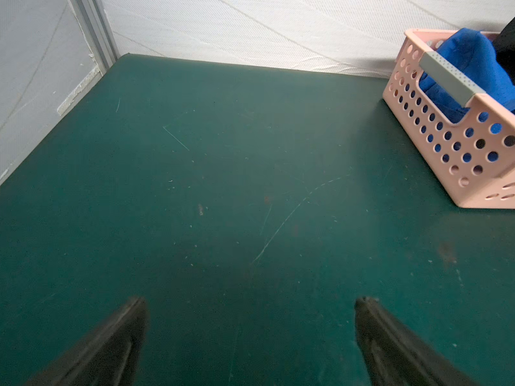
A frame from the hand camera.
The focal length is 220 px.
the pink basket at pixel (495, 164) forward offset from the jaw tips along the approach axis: 4 inches
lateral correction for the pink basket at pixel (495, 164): Right
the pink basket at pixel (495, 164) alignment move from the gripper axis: Right 8 inches, up 1 inch
